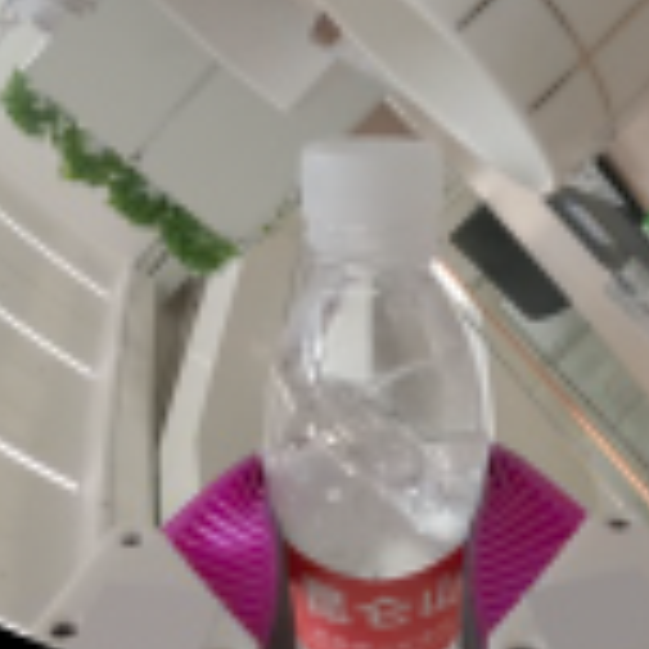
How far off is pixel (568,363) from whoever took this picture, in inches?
146.3 in.
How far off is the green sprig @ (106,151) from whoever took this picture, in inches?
105.0 in.
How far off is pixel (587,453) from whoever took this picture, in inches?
131.9 in.
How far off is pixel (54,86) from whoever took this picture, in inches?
93.4 in.
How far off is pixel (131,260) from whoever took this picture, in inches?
278.2 in.
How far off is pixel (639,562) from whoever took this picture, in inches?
3.1 in.
